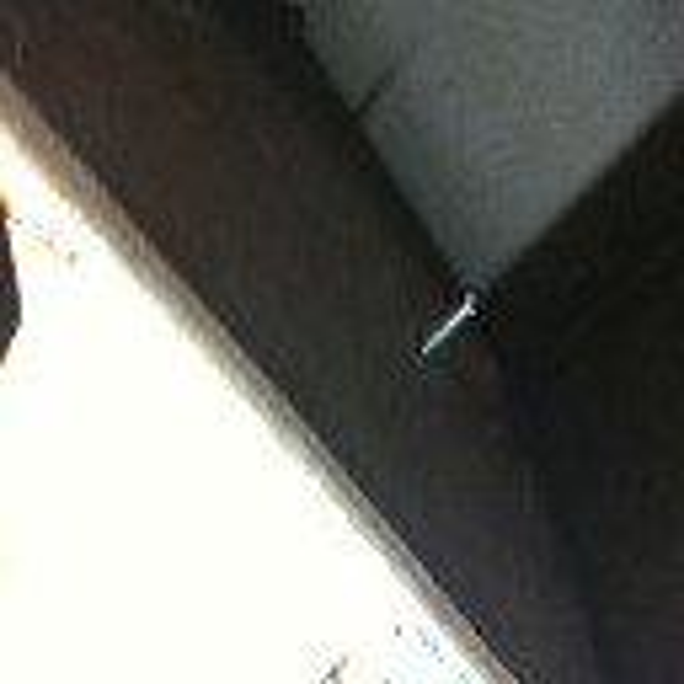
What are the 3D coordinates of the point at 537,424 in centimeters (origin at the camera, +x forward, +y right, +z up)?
(34.2, 10.0, -3.3)

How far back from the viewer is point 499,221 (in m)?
0.33

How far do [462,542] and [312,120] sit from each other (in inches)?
5.20

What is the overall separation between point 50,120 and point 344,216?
130mm

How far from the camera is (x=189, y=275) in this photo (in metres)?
0.14

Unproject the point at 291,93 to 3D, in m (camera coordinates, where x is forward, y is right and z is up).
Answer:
(0.249, -0.019, 0.070)

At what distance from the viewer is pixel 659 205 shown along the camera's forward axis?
0.33 meters

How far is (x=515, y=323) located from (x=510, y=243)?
36 mm

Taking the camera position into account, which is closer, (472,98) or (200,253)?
(200,253)

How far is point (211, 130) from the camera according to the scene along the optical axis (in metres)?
0.18

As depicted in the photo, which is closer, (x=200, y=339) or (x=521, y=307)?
(x=200, y=339)

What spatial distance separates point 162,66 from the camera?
0.17 m

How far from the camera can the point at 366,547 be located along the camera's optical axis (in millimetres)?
161

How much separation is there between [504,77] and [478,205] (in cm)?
4.8

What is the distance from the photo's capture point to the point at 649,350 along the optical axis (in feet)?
1.05

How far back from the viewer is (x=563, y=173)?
32.4 cm

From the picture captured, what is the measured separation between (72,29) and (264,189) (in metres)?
0.06

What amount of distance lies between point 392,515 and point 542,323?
21.4 cm

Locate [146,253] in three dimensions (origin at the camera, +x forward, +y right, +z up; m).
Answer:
(0.130, -0.038, 0.013)

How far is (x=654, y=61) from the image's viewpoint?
30.3 centimetres

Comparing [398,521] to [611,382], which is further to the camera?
[611,382]
